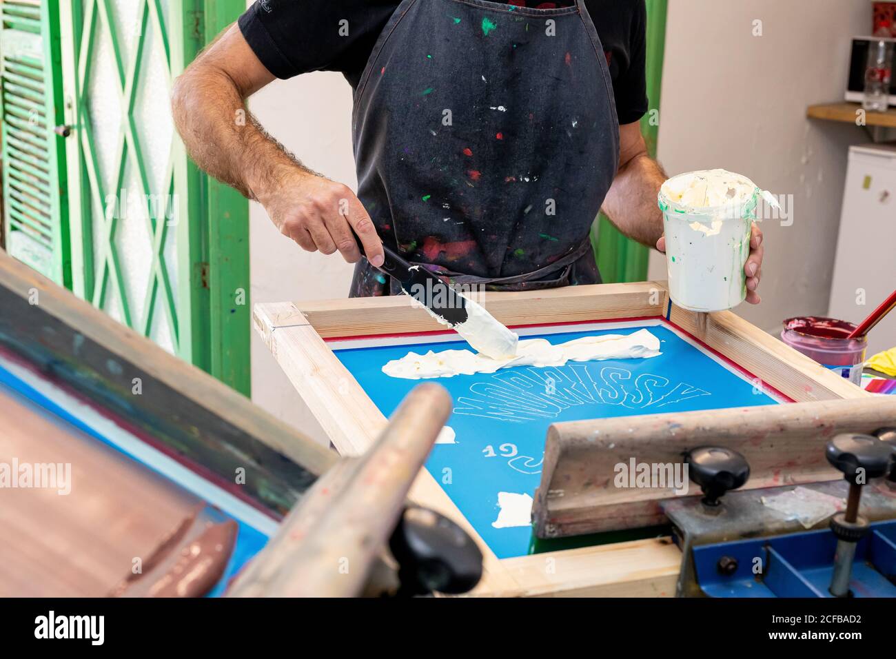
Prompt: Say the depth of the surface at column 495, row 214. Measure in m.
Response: around 1.83 meters

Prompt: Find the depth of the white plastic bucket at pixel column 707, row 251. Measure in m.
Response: around 1.64 meters

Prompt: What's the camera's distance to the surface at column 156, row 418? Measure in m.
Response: around 1.02 meters

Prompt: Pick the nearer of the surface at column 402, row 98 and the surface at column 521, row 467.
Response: the surface at column 521, row 467

